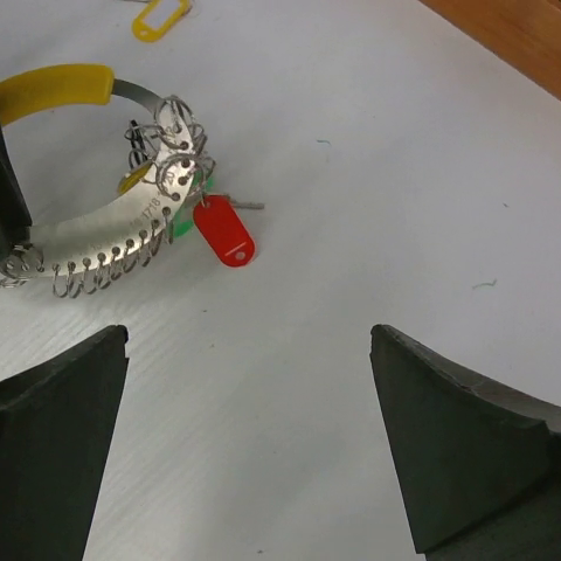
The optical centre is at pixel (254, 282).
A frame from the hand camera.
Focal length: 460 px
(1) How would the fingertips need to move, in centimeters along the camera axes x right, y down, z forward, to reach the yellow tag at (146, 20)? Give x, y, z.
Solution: (-7.4, -20.1, 16.9)
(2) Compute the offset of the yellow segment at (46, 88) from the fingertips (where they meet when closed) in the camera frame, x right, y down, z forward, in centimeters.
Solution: (-9.1, -10.3, 5.2)
